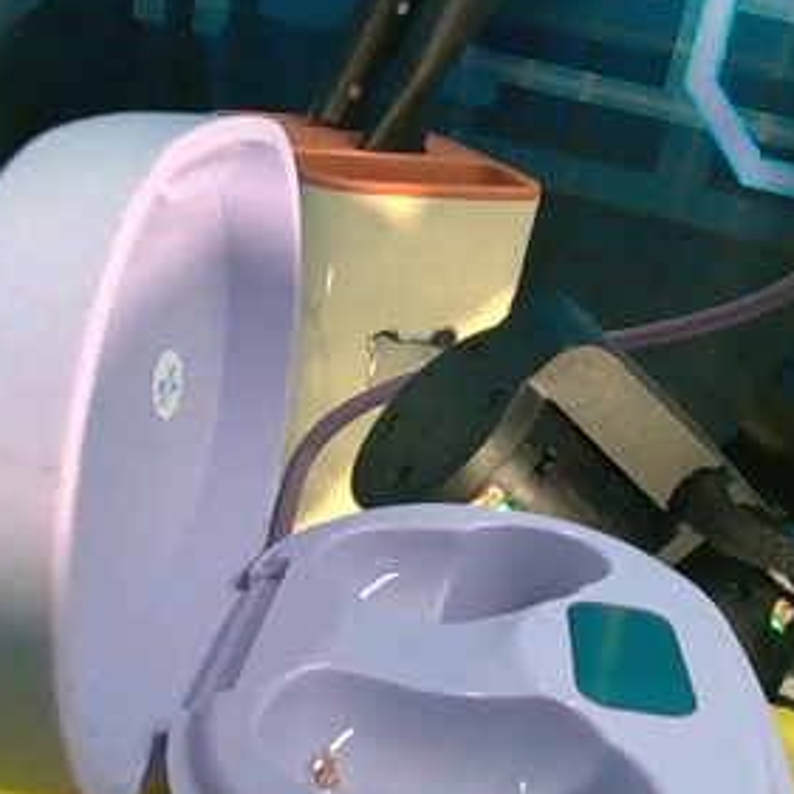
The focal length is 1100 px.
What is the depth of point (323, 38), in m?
0.691
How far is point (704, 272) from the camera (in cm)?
67.9
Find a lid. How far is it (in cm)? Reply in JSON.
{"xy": [60, 306], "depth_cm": 4.9}
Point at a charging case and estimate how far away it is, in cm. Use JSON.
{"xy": [461, 750], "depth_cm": 6.7}
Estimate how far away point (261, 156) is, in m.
0.084
